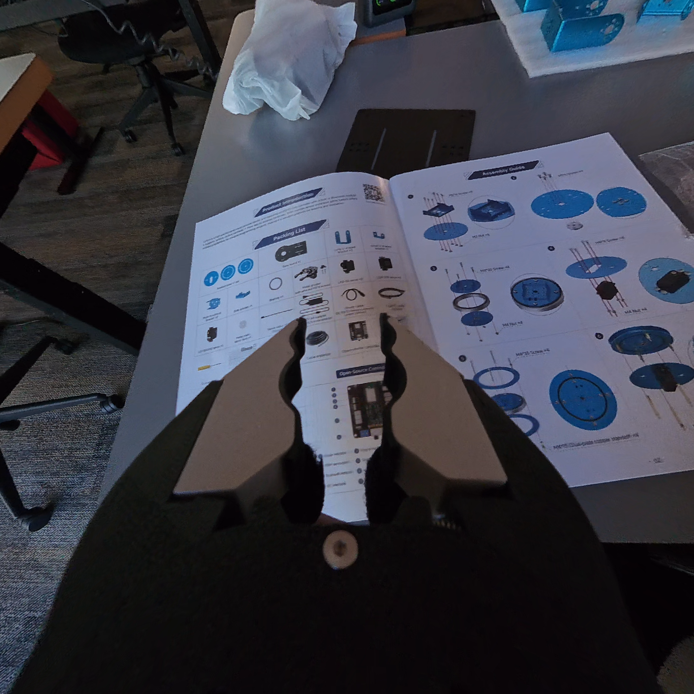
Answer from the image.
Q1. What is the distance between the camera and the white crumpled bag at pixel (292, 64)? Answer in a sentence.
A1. The white crumpled bag at pixel (292, 64) lies at roughly 12.2 in from the camera.

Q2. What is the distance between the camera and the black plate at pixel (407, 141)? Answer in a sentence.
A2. The black plate at pixel (407, 141) lies at roughly 12.3 in from the camera.

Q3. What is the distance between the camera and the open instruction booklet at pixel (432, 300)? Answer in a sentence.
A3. The open instruction booklet at pixel (432, 300) lies at roughly 9.1 in from the camera.

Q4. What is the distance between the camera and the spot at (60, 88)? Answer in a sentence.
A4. The spot at (60, 88) lies at roughly 84.0 in from the camera.

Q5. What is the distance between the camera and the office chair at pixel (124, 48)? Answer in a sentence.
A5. The office chair at pixel (124, 48) lies at roughly 51.9 in from the camera.

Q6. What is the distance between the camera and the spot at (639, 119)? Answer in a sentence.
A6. The spot at (639, 119) lies at roughly 11.0 in from the camera.

